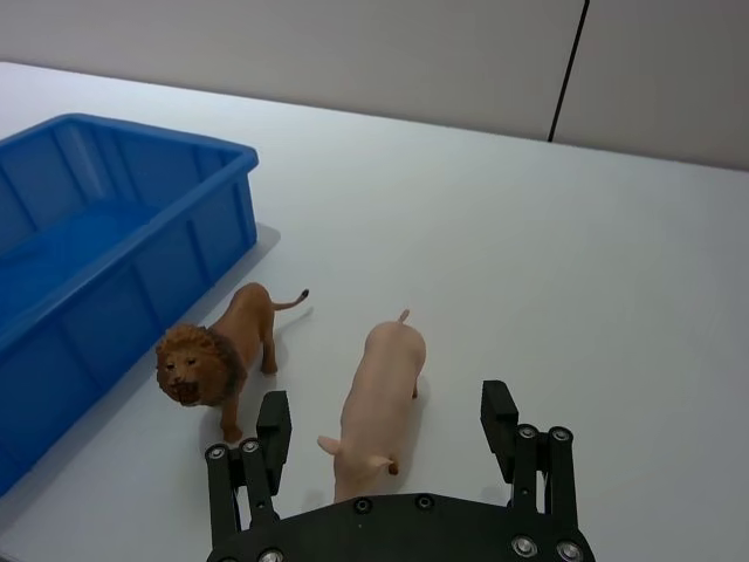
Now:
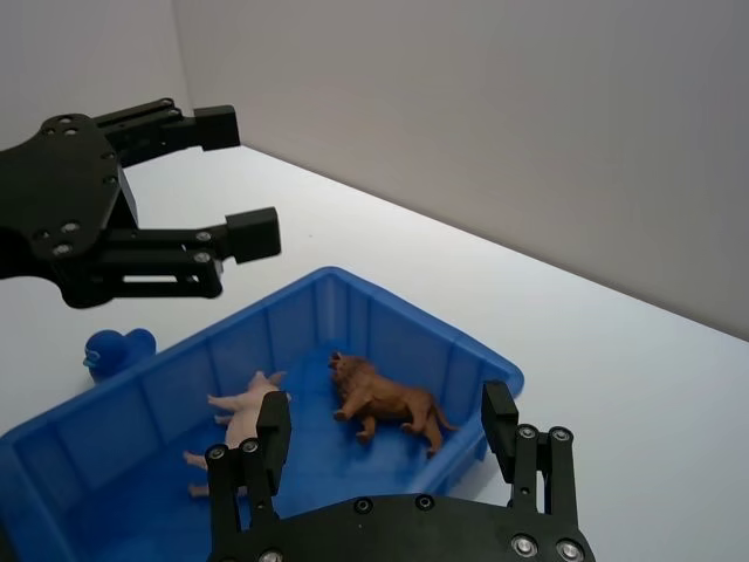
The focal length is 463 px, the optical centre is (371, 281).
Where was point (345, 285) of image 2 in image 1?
[88, 127]
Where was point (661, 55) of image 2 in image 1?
out of view
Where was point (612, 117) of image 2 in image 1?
out of view
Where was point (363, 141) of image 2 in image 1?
[115, 24]
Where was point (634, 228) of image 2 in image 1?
[377, 48]
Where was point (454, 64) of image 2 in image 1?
out of view
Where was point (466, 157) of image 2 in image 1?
[218, 16]
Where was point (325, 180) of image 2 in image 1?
[91, 79]
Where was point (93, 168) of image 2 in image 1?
out of view
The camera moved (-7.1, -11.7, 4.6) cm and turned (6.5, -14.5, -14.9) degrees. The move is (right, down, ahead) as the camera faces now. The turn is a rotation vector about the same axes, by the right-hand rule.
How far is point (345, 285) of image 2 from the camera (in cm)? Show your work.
Same point in image 1: (88, 127)
Lens distortion: small
Corrected for the turn = (88, 127) rotated by (-6.5, 14.5, 14.9) degrees = (270, 151)
Disparity in y = 151 - 285 = -134 px
Pixels from centre = 151 - 281 = -130 px
Depth = (focal length · move down - pixels from centre · move ahead) / disparity = (463 · (-11.7) - (-130) · 4.6) / (-134) = (-5417.1 - (-598)) / (-134) = -4819.1 / (-134) = 36.0 cm
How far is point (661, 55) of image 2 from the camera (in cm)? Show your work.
Same point in image 1: out of view, so can't triangulate
Depth ≈ 38.0 cm
